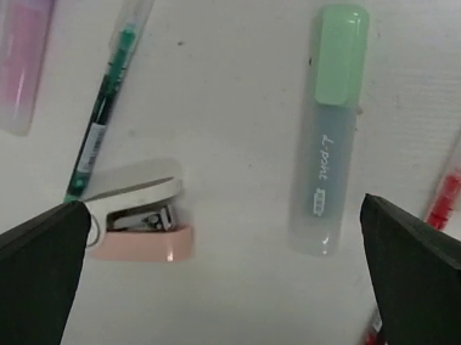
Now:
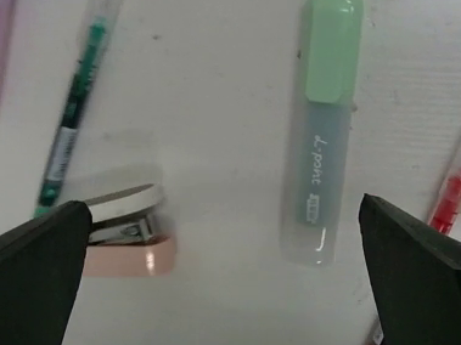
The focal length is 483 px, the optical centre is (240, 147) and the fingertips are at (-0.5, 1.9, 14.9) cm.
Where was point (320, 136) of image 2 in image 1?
[327, 136]
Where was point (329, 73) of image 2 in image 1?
[336, 78]
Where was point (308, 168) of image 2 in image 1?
[316, 165]
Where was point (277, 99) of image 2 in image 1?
[290, 101]
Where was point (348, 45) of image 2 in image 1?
[354, 53]
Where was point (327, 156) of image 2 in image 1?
[334, 154]
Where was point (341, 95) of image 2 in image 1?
[347, 98]
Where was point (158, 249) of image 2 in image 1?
[177, 237]
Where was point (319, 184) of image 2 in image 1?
[325, 180]
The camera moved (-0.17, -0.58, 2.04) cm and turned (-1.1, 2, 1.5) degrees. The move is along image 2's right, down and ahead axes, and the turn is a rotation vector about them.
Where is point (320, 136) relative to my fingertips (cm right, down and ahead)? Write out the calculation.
In image 1: (327, 136)
Lens distortion: small
Corrected for the turn = (327, 136) rotated by (1.1, -2, -1.5) degrees = (309, 125)
Disparity in x = 309 - 320 = -11 px
Pixels from centre = 309 - 240 = 69 px
Depth = (focal length * move right - pixels from centre * move ahead) / disparity = (483 * (-0.17) - 69 * 2.04) / (-11) = (-82.11 - 140.76) / (-11) = -222.87 / (-11) = 20.3 cm
Right of the camera = (x - centre x) * depth / focal length = (320 - 240) * 20.3 / 483 = 3.4 cm
Down from the camera = (y - centre y) * depth / focal length = (136 - 147) * 20.3 / 483 = -0.5 cm
Offset = (right, down, depth) - fingertips = (3.4, -0.5, 20.3) - (-0.5, 1.9, 14.9) = (3.9, -2.4, 5.4) cm
Between the fingers? no
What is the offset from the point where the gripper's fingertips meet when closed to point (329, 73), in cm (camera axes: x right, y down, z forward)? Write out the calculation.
In image 1: (336, 78)
Lens distortion: small
Corrected for the turn = (336, 78) rotated by (1.1, -2, -1.5) degrees = (317, 67)
Disparity in x = 317 - 329 = -12 px
Pixels from centre = 317 - 240 = 77 px
Depth = (focal length * move right - pixels from centre * move ahead) / disparity = (483 * (-0.17) - 77 * 2.04) / (-12) = (-82.11 - 157.08) / (-12) = -239.19 / (-12) = 19.9 cm
Right of the camera = (x - centre x) * depth / focal length = (329 - 240) * 19.9 / 483 = 3.7 cm
Down from the camera = (y - centre y) * depth / focal length = (73 - 147) * 19.9 / 483 = -3.0 cm
Offset = (right, down, depth) - fingertips = (3.7, -3.0, 19.9) - (-0.5, 1.9, 14.9) = (4.2, -4.9, 5.0) cm
Between the fingers? no
